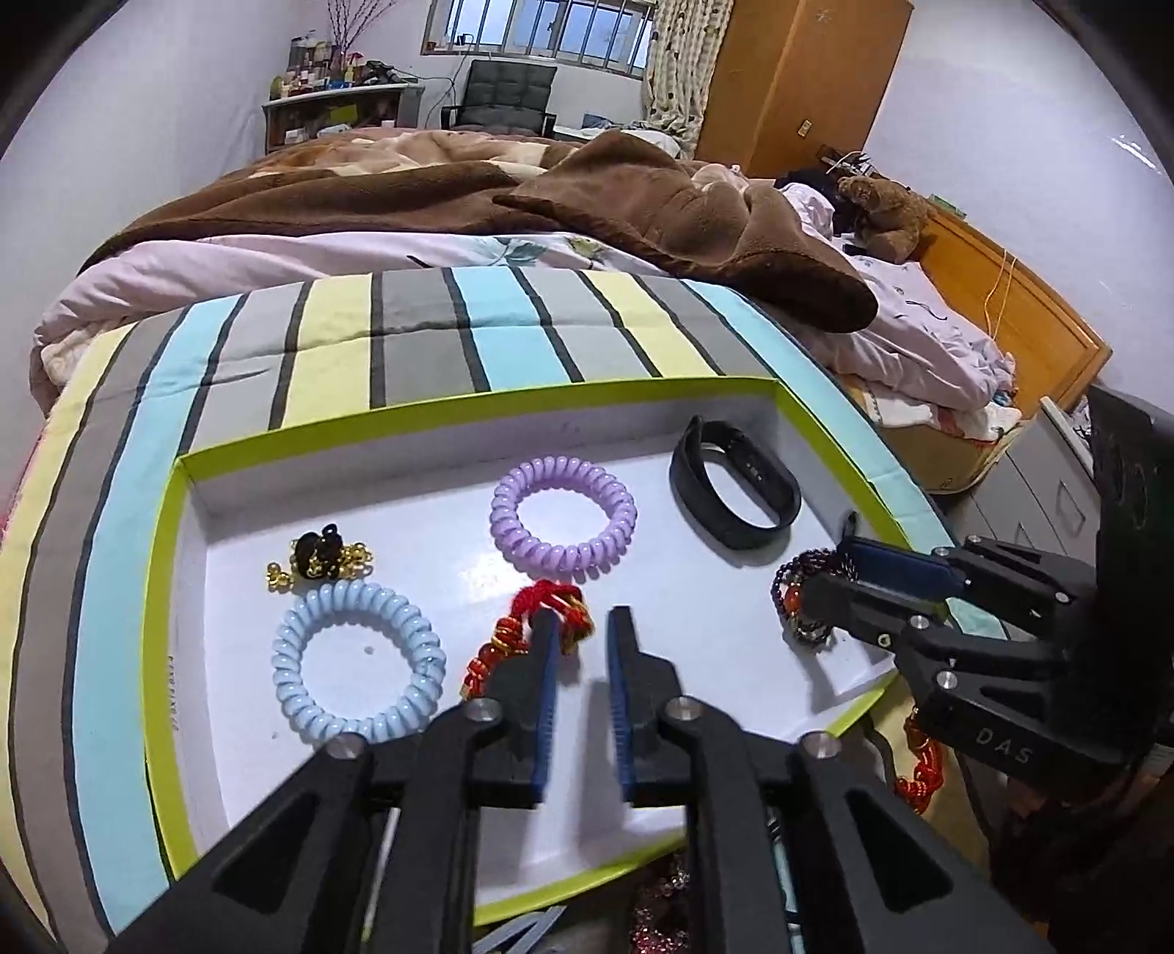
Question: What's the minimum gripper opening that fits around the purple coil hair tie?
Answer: 5 cm

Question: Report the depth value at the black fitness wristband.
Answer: 20 cm

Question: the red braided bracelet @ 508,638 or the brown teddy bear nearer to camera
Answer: the red braided bracelet

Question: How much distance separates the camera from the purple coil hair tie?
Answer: 16 cm

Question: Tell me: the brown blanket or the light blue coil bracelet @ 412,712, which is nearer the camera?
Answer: the light blue coil bracelet

